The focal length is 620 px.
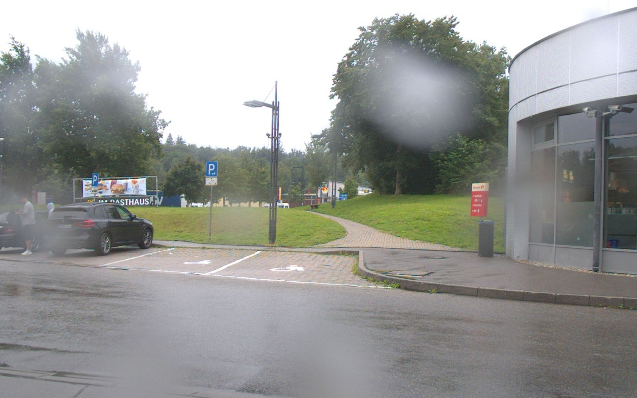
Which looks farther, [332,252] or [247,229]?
[247,229]

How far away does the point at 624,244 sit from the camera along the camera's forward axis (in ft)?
45.9

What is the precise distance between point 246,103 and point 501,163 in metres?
23.7

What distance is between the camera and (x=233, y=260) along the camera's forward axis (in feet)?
59.5

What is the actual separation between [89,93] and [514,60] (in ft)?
137

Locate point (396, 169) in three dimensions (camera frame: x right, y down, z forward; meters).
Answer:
(5.88, -2.09, 46.48)

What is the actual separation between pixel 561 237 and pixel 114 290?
34.8 ft

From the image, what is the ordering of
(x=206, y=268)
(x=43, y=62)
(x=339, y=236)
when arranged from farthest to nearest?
(x=43, y=62) → (x=339, y=236) → (x=206, y=268)

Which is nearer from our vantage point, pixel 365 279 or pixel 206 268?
pixel 365 279

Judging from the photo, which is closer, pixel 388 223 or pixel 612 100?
pixel 612 100

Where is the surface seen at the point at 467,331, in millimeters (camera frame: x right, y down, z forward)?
(1873, 1594, 7723)

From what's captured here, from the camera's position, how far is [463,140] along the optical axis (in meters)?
40.8

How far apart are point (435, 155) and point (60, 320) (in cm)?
3663

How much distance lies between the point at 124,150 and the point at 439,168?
2572 centimetres

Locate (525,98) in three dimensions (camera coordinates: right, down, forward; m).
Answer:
(5.52, -2.54, 16.36)

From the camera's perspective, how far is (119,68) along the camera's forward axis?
5145 cm

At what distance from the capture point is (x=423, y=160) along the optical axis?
164 ft

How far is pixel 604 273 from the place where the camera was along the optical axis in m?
13.1

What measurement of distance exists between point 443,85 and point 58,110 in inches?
1211

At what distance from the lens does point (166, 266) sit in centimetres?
1645

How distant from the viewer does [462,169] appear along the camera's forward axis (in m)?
40.5

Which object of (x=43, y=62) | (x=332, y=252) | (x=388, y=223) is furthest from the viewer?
(x=43, y=62)

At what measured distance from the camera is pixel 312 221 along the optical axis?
2755 centimetres
